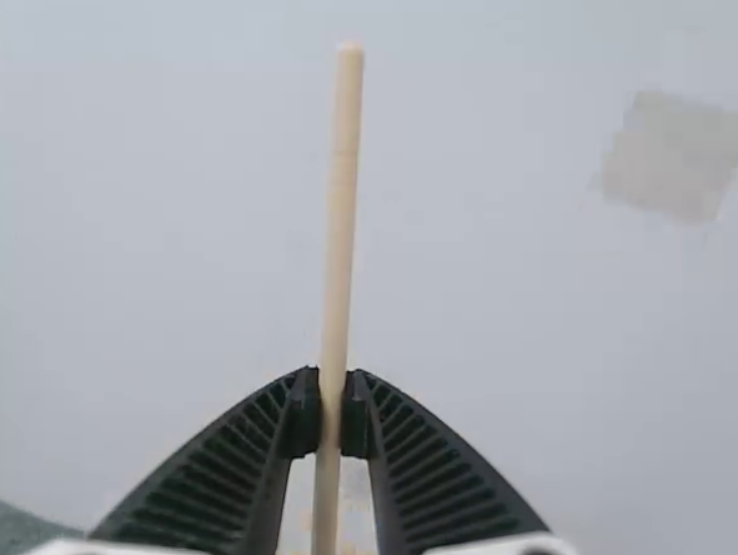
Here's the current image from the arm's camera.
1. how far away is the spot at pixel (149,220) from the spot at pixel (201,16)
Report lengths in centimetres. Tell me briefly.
Estimated: 11.6 cm.
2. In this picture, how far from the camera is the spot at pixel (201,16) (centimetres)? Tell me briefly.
It's about 29.3 cm away.
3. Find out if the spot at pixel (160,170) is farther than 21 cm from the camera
Yes
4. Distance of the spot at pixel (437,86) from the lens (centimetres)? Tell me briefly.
Depth: 27.5 cm.
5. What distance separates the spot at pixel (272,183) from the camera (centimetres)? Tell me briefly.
The spot at pixel (272,183) sits about 30.5 cm away.
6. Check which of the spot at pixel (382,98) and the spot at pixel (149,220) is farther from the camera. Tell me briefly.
the spot at pixel (149,220)
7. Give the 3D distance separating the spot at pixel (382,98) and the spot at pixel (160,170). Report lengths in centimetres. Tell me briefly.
It's about 13.3 cm.
